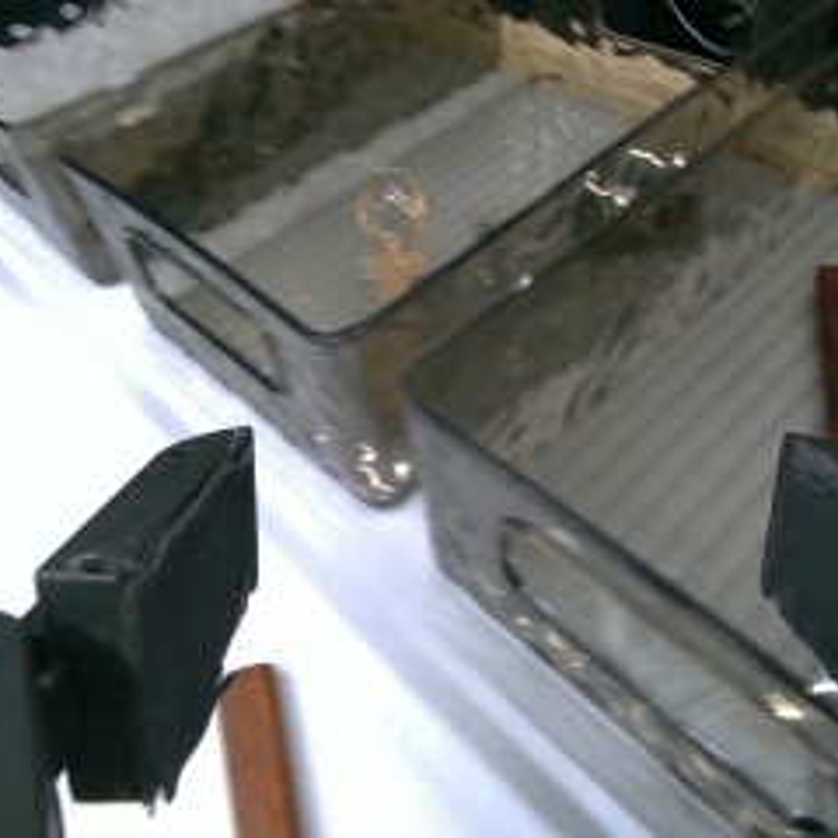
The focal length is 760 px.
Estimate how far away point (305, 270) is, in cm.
32.4
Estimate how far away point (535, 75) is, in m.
0.413
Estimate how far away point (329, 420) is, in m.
0.218
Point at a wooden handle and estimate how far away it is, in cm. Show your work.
Location: (253, 741)
Endpoints: (225, 759), (283, 749)
Span in the image = √((283 − 225)² + (759 − 749)²) = 59 px
Real span ≈ 1.5 cm
Distance = focal length × real span / span in the image = 760 × 1.5 / 59 = 19.3 cm
